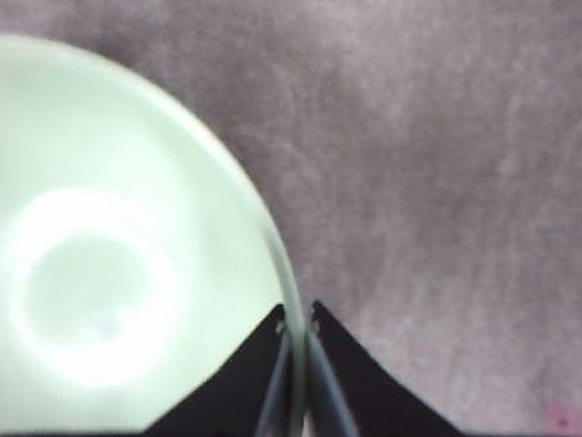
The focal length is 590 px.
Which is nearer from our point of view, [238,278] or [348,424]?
[348,424]

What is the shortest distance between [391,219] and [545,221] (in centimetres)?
4.2

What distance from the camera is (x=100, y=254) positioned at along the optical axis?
0.172 meters

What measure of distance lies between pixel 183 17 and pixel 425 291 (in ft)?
0.370

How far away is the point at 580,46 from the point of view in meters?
0.163

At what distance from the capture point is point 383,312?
0.563 feet

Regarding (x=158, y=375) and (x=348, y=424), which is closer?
(x=348, y=424)

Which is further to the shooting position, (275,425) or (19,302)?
(19,302)

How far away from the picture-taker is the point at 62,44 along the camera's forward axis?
0.196 metres

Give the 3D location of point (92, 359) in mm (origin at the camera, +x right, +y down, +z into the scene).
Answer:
(-57, 41, 173)

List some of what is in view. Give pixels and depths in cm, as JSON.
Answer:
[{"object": "bowl", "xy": [66, 287], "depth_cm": 17.3}]

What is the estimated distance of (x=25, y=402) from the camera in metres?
0.169

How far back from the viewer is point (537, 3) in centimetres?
16.6

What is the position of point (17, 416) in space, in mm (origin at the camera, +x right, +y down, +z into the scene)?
(-75, 55, 167)

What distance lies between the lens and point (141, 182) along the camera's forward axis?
0.530ft

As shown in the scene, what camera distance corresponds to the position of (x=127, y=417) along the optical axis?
0.552 ft

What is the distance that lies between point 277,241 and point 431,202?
62 millimetres

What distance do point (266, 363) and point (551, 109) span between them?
4.46 inches
